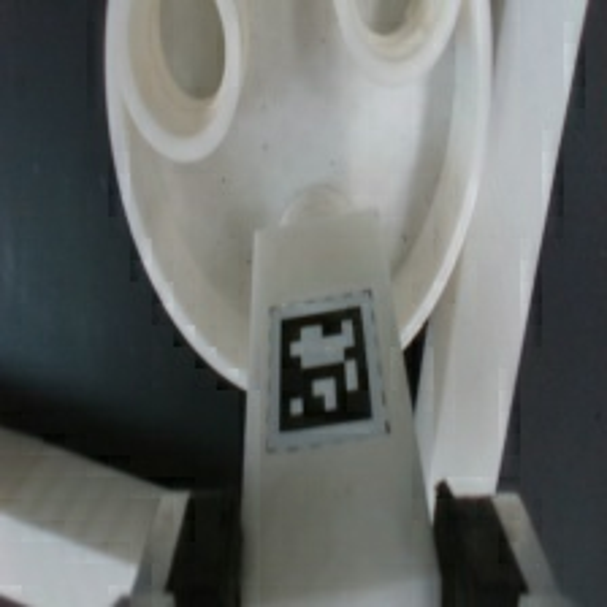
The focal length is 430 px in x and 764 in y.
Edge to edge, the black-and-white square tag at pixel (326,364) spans 2 centimeters.
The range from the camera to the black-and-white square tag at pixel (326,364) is 8 centimeters.
